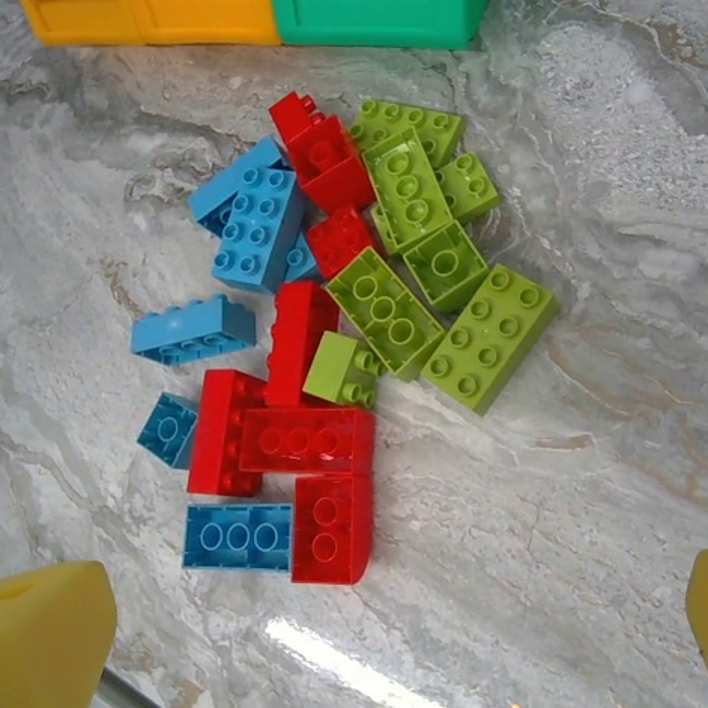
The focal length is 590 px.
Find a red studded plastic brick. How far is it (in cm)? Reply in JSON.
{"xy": [307, 311], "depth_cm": 29.2}
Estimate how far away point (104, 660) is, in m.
0.093
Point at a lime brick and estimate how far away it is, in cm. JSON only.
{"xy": [510, 308], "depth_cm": 26.6}
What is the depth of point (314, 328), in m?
0.297
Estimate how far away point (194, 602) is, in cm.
31.2
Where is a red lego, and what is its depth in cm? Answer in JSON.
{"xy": [334, 504], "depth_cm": 27.7}
